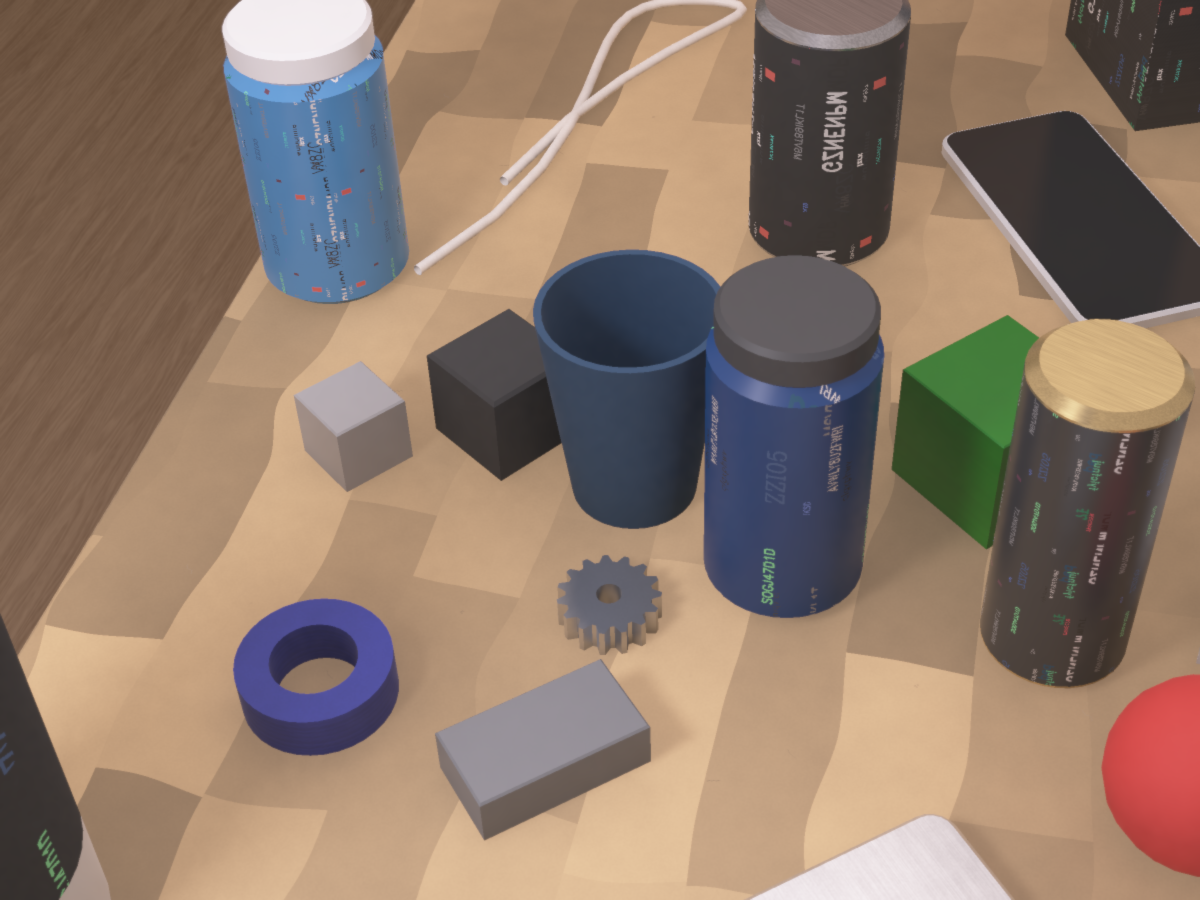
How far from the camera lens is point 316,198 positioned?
76.8cm

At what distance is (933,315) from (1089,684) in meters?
0.215

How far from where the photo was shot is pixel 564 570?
69.3cm

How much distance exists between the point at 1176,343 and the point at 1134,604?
19.7 cm

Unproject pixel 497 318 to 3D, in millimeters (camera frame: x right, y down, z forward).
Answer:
(-42, -54, 737)

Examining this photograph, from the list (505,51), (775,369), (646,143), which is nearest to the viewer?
(775,369)

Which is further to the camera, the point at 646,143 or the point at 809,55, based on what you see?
the point at 646,143

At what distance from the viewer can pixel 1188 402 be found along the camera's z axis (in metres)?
0.559

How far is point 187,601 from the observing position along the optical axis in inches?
27.06

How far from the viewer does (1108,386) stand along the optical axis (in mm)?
560

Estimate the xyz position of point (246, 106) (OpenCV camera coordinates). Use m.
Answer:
(-0.147, -0.143, 0.746)

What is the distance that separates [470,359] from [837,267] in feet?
0.566

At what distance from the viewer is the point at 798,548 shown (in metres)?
0.638

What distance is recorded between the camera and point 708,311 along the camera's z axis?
0.678 metres

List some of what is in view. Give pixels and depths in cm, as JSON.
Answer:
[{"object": "cup", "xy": [621, 410], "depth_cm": 65.3}, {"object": "cube", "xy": [354, 425], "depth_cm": 70.9}]

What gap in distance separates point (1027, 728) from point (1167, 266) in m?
0.270

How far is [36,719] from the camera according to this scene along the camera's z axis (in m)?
0.523

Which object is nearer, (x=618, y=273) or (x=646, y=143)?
(x=618, y=273)
